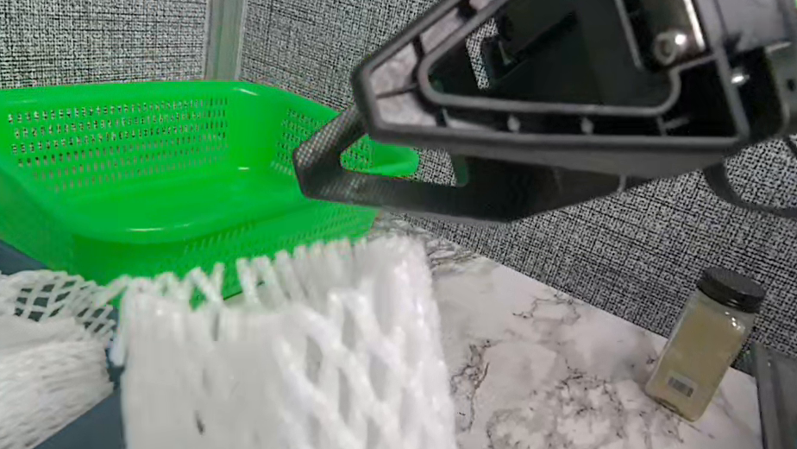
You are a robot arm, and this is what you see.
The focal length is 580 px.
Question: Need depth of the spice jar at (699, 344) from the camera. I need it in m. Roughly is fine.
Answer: It's about 0.43 m away.

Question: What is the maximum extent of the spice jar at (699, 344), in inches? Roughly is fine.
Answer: I'd say 4 in.

